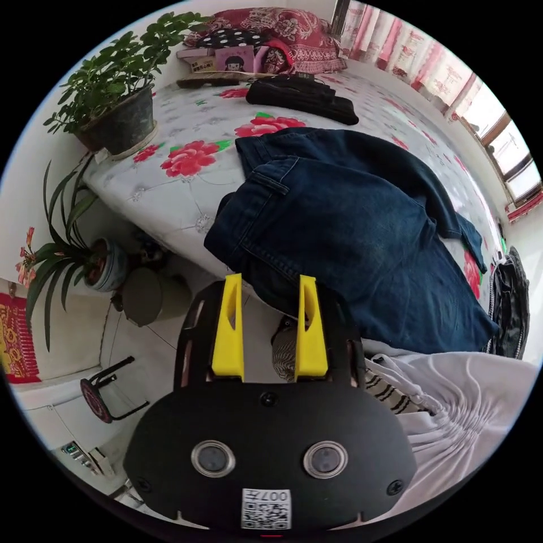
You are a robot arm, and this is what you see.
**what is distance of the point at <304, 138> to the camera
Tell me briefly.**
It's about 27.5 cm away.

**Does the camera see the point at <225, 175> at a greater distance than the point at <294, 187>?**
Yes

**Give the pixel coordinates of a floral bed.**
<186, 186>

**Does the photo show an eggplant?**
No

